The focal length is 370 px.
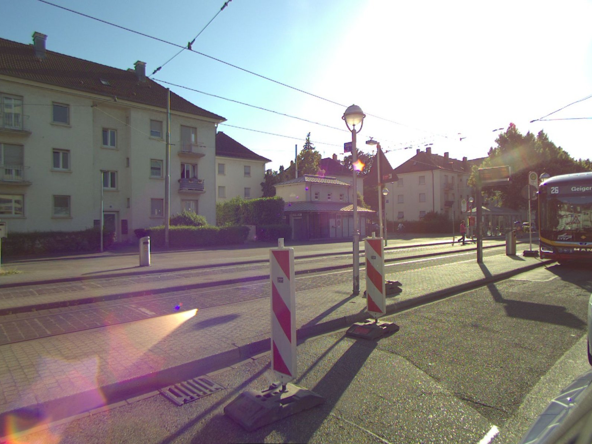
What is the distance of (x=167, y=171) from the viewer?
27.7m

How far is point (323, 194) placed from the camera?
37.4m

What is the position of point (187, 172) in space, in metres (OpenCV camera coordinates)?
(-10.18, -4.48, 33.57)

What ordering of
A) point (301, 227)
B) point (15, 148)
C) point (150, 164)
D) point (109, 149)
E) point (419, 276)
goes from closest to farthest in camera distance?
point (419, 276) → point (15, 148) → point (109, 149) → point (150, 164) → point (301, 227)

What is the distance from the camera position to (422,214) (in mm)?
63983

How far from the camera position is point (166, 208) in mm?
23116

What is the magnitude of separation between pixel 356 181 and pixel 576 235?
978 cm

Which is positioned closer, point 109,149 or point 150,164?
point 109,149

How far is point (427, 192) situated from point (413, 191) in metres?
2.55

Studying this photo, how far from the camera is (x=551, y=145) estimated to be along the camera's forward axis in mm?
58944

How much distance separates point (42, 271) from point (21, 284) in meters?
2.02

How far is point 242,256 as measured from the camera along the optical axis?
17.6 m

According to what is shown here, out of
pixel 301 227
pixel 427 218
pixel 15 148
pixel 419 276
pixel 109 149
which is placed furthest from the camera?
pixel 427 218

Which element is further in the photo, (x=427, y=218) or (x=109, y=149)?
(x=427, y=218)

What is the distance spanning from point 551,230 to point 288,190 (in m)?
26.0

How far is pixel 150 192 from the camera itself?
26722 millimetres

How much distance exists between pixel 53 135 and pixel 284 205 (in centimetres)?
1789

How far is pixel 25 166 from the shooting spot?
69.3ft

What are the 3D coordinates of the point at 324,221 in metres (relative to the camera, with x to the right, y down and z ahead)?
(2.65, -0.07, 35.48)

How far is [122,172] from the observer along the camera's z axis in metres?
25.8

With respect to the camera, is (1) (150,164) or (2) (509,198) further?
(2) (509,198)

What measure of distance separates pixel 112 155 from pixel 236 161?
24.5 metres

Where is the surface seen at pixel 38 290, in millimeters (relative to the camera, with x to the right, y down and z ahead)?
(-6413, 1640, 8719)
